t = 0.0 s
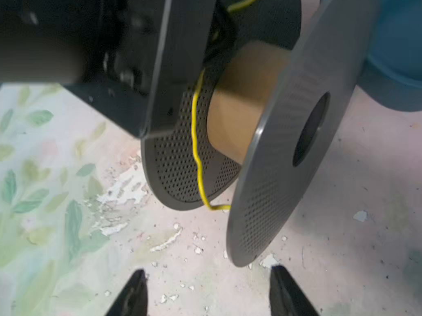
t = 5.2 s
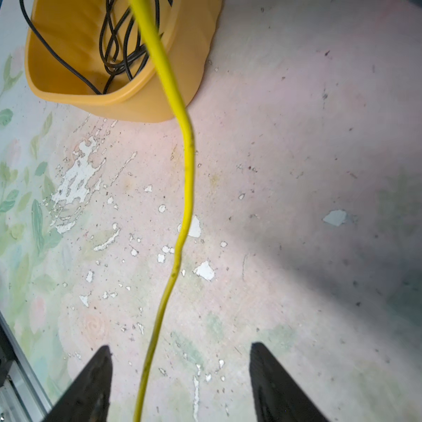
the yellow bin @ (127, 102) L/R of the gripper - left
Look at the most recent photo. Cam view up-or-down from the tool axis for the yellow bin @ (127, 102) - up
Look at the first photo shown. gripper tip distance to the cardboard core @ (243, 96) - 10.4 cm
